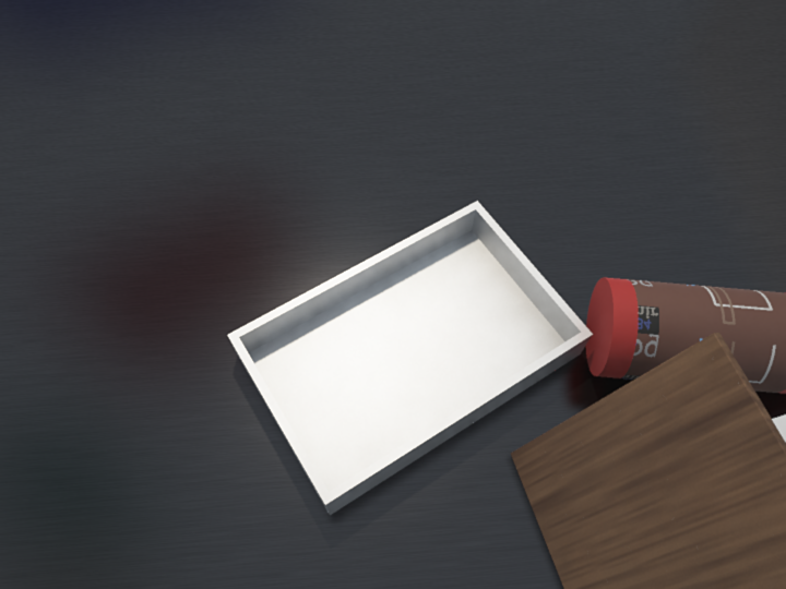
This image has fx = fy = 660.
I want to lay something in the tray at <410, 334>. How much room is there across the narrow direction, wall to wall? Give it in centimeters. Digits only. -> 11.8
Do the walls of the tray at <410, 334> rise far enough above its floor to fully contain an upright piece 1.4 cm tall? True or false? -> true
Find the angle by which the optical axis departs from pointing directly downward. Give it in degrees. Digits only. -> 29
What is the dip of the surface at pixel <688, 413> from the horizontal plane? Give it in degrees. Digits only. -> 56
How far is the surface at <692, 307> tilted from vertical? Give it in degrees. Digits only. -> 85
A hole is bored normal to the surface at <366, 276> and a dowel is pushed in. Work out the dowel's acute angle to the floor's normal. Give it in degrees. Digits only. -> 90
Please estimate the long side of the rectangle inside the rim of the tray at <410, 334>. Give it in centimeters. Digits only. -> 19.2
